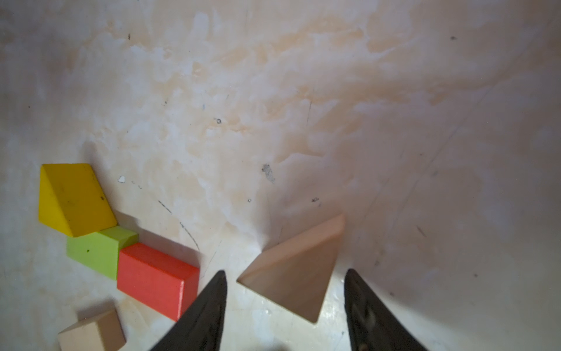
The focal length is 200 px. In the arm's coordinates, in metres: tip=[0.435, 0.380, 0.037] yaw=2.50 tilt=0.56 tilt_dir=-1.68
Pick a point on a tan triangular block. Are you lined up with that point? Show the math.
Tan triangular block: at (297, 273)
Spot straight below the gripper: (282, 285)
Gap right in the image ≈ 0.009 m
Gap up in the image ≈ 0.010 m
Image right, in the arm's axes = (cos(yaw), sin(yaw)) = (cos(2.50), sin(2.50)) = (-0.801, 0.598)
Image up, in the arm's axes = (-sin(yaw), cos(yaw)) = (-0.598, -0.801)
Move = gap right × image right + gap up × image up = 0.009 × (-0.801, 0.598) + 0.010 × (-0.598, -0.801) = (-0.013, -0.003) m
Target = tip + move = (0.435, 0.380) + (-0.013, -0.003) = (0.422, 0.377) m
Length of the move = √((-0.013)² + (-0.003)²) = 0.013 m
Lined up (within 0.02 m)? 0.013 < 0.02, so yes
